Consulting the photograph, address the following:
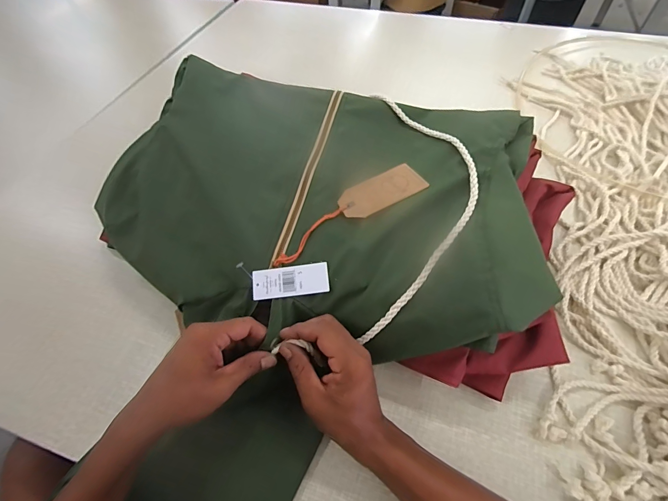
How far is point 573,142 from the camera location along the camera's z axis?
0.619 m

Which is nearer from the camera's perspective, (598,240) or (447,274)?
(447,274)

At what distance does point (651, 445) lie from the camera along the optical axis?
1.117 ft

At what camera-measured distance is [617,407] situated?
0.373 meters

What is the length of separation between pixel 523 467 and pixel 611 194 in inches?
16.87

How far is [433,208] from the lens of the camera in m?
0.372

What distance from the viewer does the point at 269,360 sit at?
340 millimetres

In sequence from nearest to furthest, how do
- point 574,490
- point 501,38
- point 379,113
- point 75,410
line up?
point 574,490 < point 75,410 < point 379,113 < point 501,38

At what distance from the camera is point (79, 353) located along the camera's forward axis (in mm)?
426

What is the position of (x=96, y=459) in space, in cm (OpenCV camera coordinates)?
(-19.0, 16.7, 27.6)

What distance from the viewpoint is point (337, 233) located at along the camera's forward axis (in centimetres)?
38.6

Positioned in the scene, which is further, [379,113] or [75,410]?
[379,113]

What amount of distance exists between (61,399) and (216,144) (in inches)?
13.61

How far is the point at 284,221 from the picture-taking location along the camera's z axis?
16.14 inches

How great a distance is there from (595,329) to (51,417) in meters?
0.630

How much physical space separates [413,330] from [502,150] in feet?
0.748

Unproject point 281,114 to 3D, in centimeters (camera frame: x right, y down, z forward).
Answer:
(-7.2, -18.8, 47.4)

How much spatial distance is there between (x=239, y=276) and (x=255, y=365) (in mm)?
106

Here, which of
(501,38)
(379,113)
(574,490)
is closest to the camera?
(574,490)

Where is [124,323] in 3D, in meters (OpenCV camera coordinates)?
(-0.271, 0.095, 0.447)

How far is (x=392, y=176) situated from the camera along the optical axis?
0.420 meters

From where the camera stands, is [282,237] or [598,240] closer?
[282,237]

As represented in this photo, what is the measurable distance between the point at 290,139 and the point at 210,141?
0.332 feet
